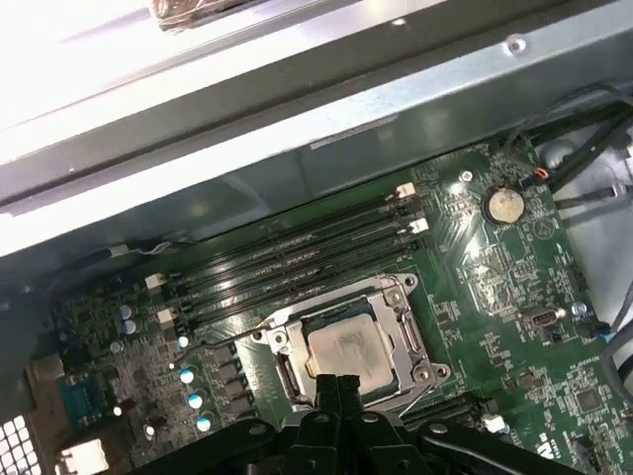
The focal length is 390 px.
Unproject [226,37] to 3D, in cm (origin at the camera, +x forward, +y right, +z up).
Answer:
(26.0, -5.8, 13.7)

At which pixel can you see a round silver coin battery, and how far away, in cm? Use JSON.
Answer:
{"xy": [504, 205], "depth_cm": 22.3}

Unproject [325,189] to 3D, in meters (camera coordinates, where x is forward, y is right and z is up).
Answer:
(0.211, 0.006, 0.028)

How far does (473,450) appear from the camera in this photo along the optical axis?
10.0 centimetres

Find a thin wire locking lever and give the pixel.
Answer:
(234, 339)

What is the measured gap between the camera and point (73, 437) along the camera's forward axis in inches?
8.34

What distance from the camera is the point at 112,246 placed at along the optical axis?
184 mm

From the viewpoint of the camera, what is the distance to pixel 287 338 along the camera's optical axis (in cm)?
22.3

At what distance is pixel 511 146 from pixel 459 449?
0.186m

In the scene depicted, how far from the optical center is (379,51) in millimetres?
80

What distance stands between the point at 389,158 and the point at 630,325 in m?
0.145

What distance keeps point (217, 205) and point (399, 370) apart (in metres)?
0.135

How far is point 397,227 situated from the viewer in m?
0.226

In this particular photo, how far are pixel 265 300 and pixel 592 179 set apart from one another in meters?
0.217

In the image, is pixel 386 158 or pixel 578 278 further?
pixel 578 278

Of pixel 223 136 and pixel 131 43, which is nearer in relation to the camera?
pixel 223 136

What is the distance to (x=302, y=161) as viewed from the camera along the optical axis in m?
0.139

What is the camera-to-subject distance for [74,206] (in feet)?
0.270

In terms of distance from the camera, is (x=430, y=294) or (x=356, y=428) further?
(x=430, y=294)
